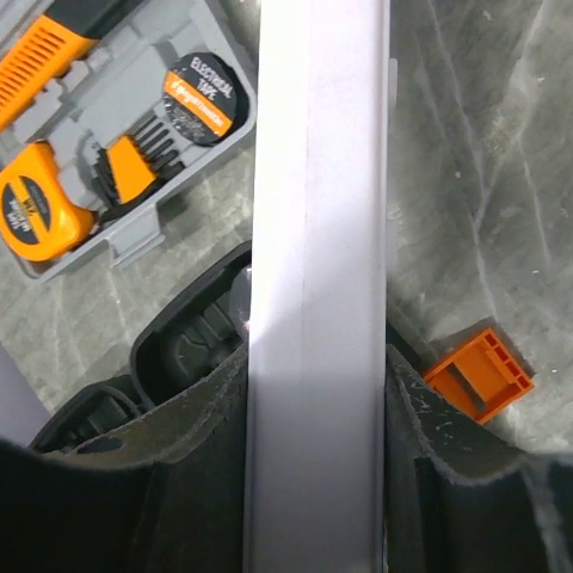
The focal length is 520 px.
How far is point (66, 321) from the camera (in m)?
0.355
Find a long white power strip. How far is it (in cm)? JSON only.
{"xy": [316, 331], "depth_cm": 11.1}
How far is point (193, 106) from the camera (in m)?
0.256
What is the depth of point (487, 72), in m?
0.223
